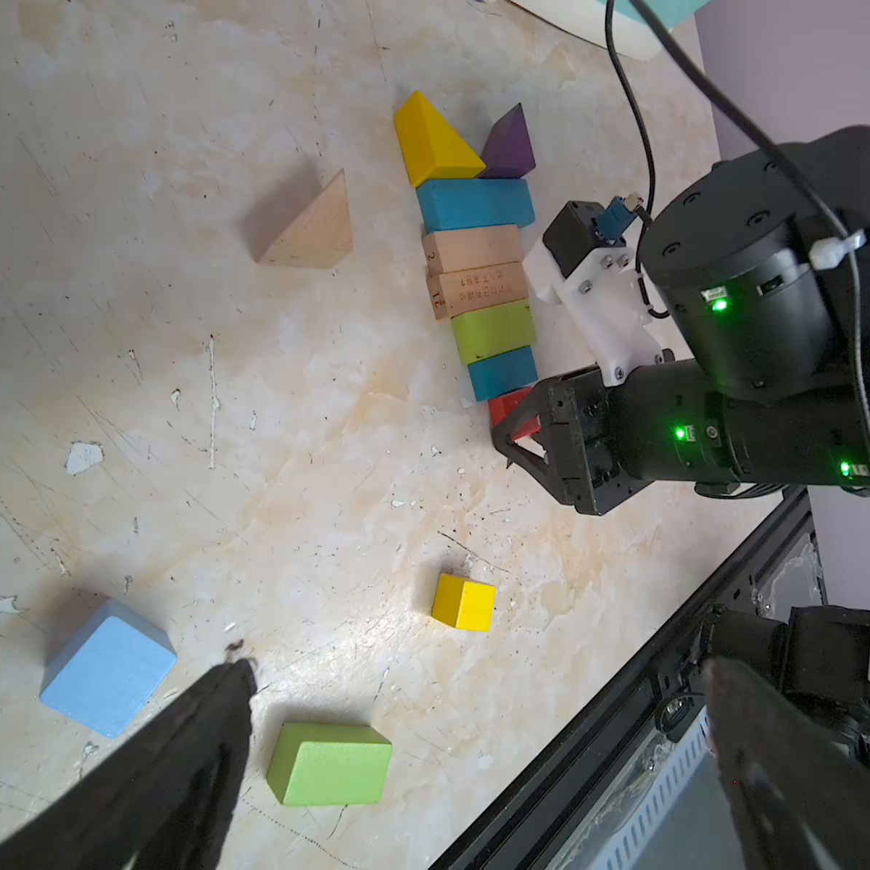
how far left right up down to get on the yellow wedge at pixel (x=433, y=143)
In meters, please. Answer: 0.021 m to the left, 0.093 m up
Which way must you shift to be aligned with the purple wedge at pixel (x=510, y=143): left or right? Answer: right
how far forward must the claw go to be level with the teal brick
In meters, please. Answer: ~0.279 m
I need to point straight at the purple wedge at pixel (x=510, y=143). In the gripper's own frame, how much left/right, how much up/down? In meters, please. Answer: 0.028 m to the right, 0.094 m up
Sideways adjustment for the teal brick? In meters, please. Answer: 0.004 m to the right
